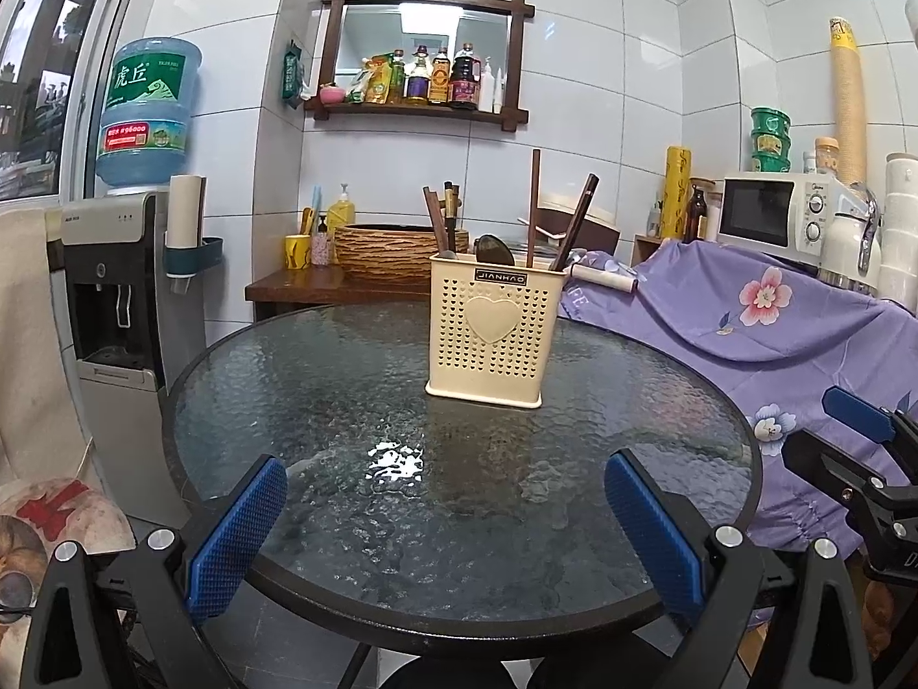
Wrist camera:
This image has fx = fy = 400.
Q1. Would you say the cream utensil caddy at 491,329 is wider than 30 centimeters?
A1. no

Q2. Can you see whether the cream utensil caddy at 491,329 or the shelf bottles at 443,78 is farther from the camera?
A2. the shelf bottles

